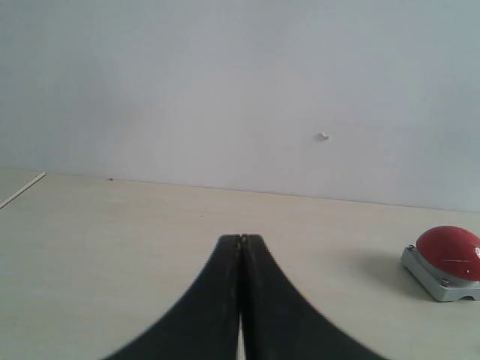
Query: Which side would I find the red button at (451, 247) on relative to my fingers, left or right? Reply in plain English.
Result: The red button at (451, 247) is positioned to the gripper's right.
Query: From where this photo was taken, how far away is the red button at (451, 247)? Reply in plain English.
Result: Relative to the camera, the red button at (451, 247) sits at a depth of 0.462 metres.
